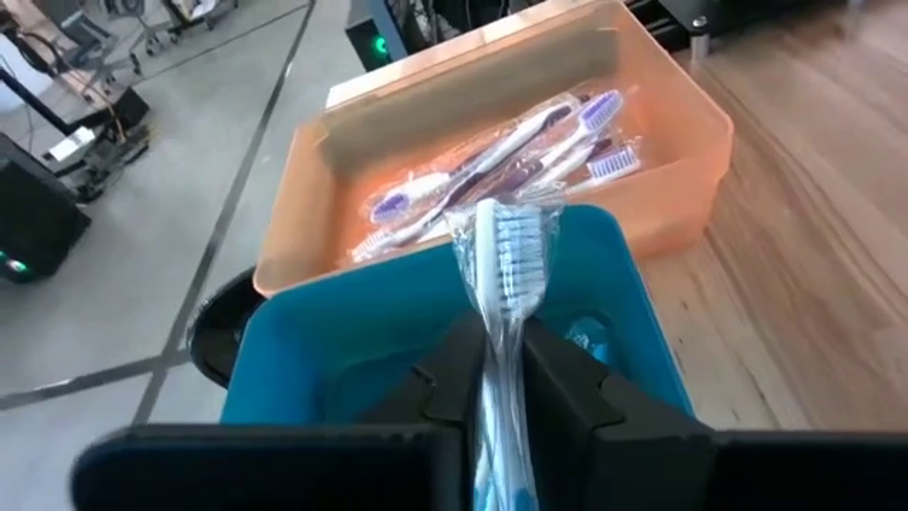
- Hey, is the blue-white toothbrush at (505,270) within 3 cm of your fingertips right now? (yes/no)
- Yes
